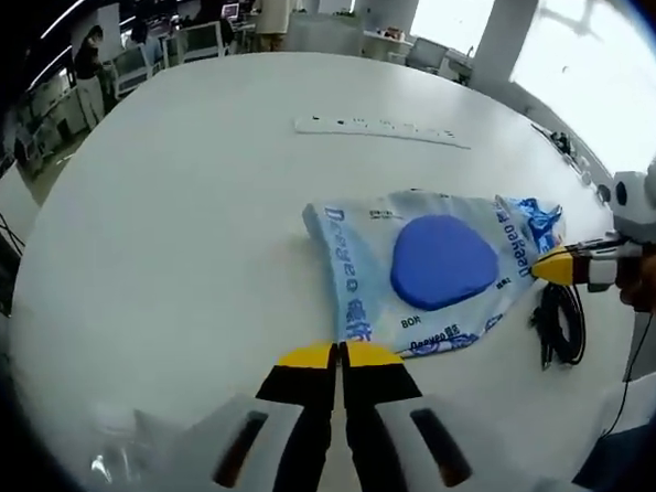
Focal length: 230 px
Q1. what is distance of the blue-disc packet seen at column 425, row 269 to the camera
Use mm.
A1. about 155 millimeters

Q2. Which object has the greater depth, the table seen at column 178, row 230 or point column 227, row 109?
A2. point column 227, row 109

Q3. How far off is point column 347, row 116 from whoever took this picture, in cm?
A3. about 29.6 centimeters

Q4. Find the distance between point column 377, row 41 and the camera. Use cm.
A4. about 219.6 centimeters

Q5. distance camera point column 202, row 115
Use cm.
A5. about 26.9 centimeters

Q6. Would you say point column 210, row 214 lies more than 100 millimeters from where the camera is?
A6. yes

